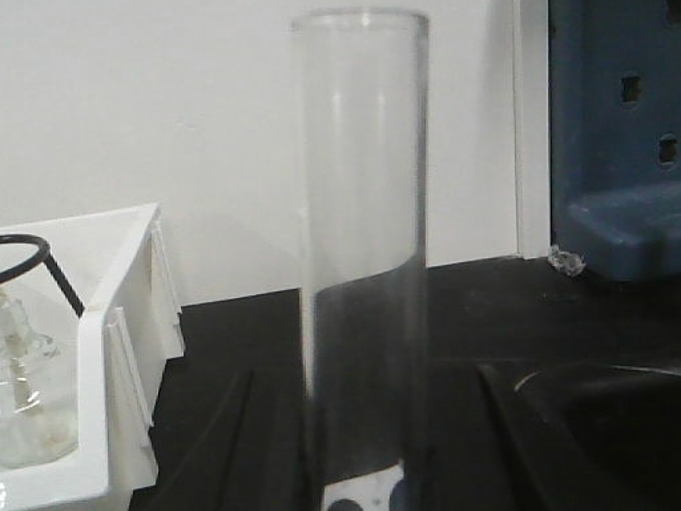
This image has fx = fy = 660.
(1) The spot at (32,135) — depth (centimeters)? No need to be exact. Format: JSON
Solution: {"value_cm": 52}
(2) What's the distance from my viewpoint to the spot at (508,454) (centimeters)? No need to be exact. Format: JSON
Solution: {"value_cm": 8}
(3) How distant is the spot at (508,454) from the spot at (370,470) (centimeters)? No need to be exact. Format: JSON
Solution: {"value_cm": 2}
(4) How far is the spot at (370,470) from me, looking through this camera (centimeters)? No need to be exact. Format: JSON
Solution: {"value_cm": 9}
(5) What's the depth to the spot at (385,296) (centimeters)? No need to be exact. Format: JSON
Solution: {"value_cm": 9}
(6) What's the depth to the spot at (32,56) (centimeters)? No need to be exact. Format: JSON
Solution: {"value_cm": 49}
